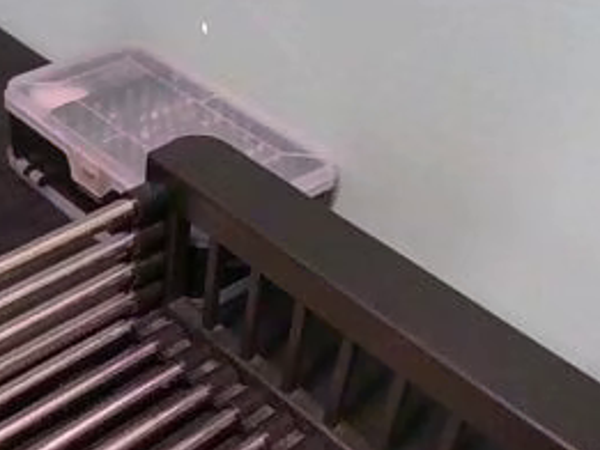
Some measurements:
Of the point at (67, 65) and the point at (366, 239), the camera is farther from the point at (67, 65).
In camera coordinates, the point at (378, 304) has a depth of 0.30 meters.
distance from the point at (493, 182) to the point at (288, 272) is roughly 0.10 meters
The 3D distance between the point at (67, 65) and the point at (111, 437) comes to 0.23 meters.
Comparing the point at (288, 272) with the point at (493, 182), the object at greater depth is the point at (493, 182).
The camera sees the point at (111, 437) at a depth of 0.34 meters.
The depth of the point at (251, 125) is 0.46 meters.
